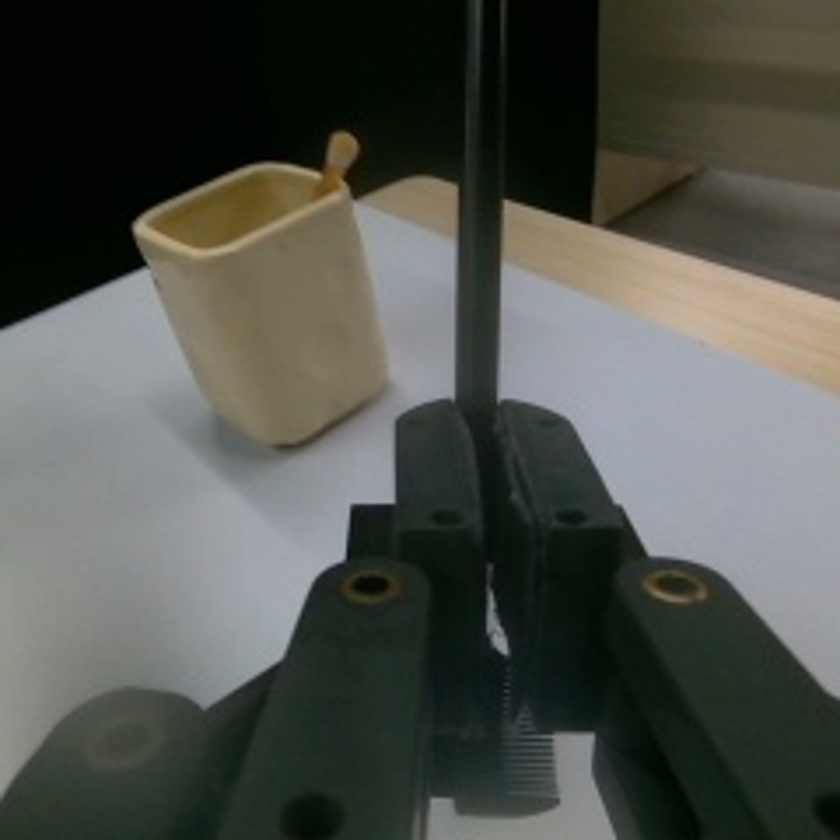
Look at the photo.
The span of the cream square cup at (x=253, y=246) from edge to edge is 0.098 m.
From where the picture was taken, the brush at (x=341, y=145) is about 0.323 m away.
